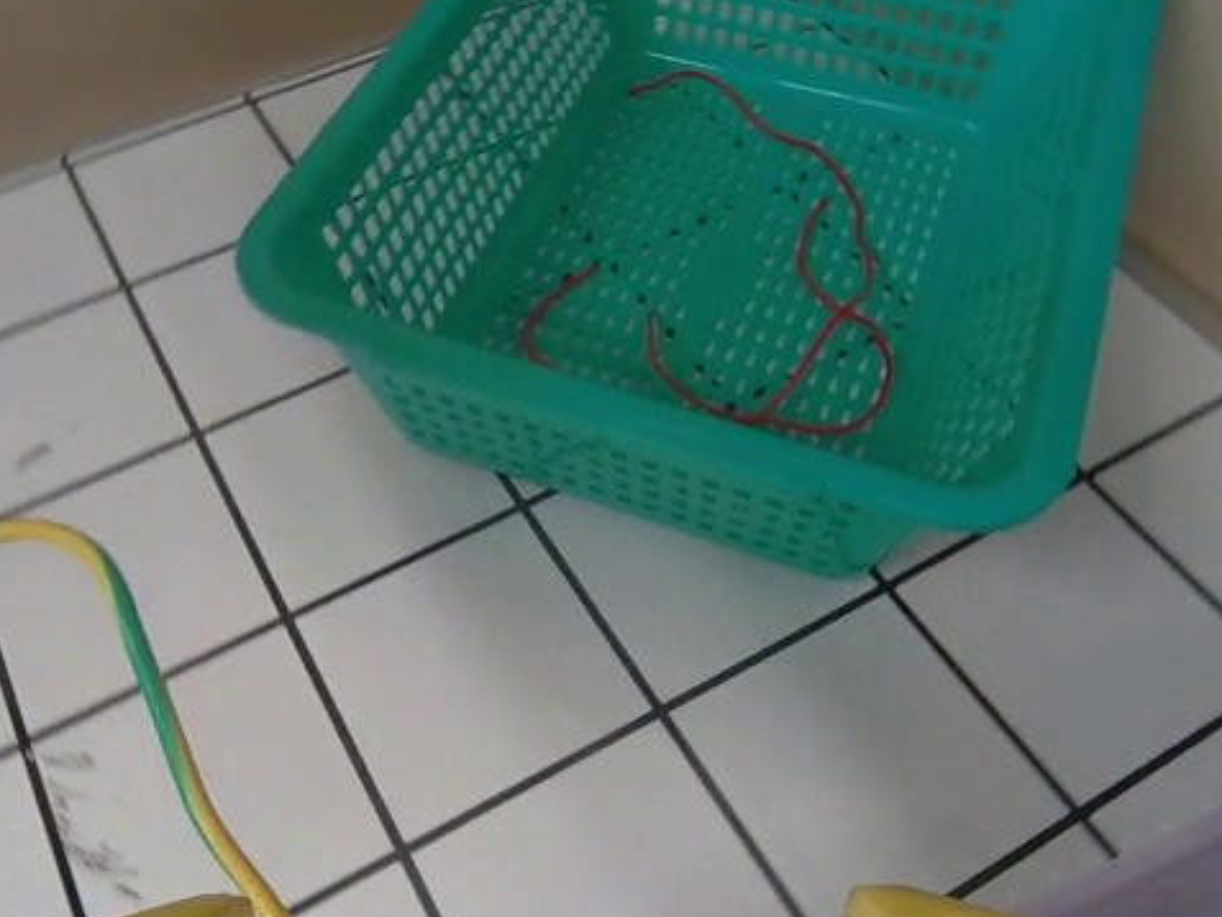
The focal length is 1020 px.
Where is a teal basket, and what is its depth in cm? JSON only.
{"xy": [495, 165], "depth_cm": 44.7}
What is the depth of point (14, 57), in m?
0.525
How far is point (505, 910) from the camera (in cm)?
32.1
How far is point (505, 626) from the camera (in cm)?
37.2
